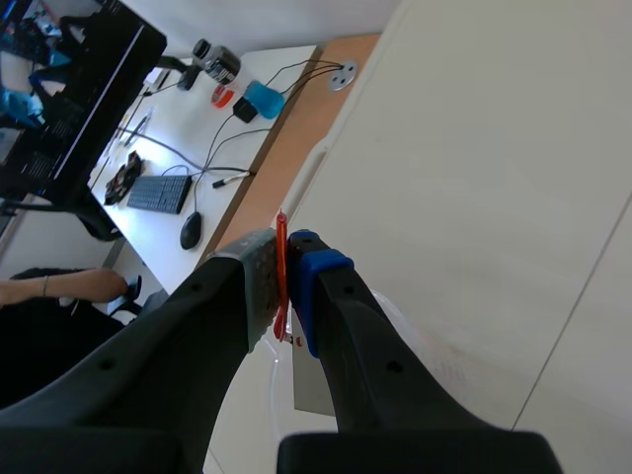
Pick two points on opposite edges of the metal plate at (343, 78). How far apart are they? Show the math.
Actual span ≈ 7.3 cm
Edges: (331, 89), (355, 63)
Span in the image = √((355 - 331)² + (89 - 63)²) = 35 px
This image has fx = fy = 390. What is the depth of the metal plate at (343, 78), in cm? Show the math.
Depth = focal length · actual span / span in the image = 390 · 7.3 / 35 = 81.3 cm
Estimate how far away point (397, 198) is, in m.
0.327
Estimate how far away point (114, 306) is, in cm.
130.8
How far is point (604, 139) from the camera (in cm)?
23.8
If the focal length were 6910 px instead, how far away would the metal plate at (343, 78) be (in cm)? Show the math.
Depth = focal length · actual span / span in the image = 6910 · 7.3 / 35 = 1441.2 cm
